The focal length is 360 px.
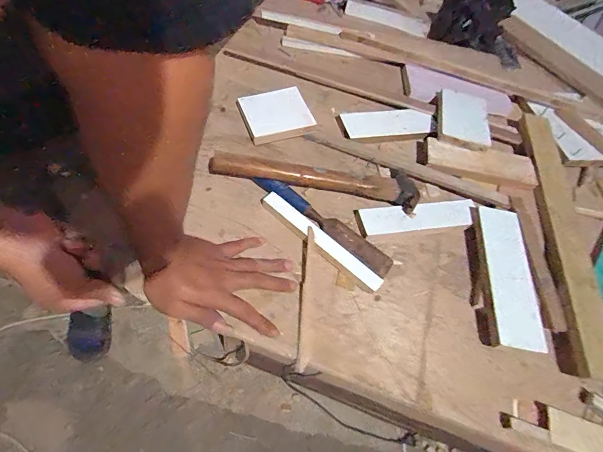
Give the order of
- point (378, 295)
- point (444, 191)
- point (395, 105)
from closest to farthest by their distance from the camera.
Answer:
1. point (378, 295)
2. point (444, 191)
3. point (395, 105)

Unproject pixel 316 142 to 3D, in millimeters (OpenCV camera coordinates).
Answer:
(25, -145, 617)

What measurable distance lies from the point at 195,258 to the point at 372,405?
2.882 ft

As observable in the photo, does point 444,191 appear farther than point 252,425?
No

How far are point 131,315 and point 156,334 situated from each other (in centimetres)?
10.1

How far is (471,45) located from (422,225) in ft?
1.823

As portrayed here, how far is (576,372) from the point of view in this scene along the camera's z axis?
450 mm

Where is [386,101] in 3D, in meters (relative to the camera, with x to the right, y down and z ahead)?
(0.167, -0.244, 0.697)

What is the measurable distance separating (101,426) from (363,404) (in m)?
0.746

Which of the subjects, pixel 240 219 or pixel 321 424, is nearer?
pixel 240 219

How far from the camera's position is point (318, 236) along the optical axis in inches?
19.50

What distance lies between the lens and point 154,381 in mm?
1082

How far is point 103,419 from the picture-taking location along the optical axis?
0.999 meters

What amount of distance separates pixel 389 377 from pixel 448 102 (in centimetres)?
50.9

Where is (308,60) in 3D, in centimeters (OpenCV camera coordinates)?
(1.5, -34.1, 73.1)

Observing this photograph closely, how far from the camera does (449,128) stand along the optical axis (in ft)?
2.059

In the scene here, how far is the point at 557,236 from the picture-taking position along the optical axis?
54.1cm

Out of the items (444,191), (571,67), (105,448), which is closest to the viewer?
(444,191)

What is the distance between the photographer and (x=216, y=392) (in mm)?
1074

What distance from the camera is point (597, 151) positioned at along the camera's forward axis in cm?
65.4

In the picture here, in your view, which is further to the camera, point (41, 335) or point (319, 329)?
point (41, 335)

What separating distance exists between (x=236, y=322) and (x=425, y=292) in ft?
0.859

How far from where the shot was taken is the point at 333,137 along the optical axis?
62.8 cm
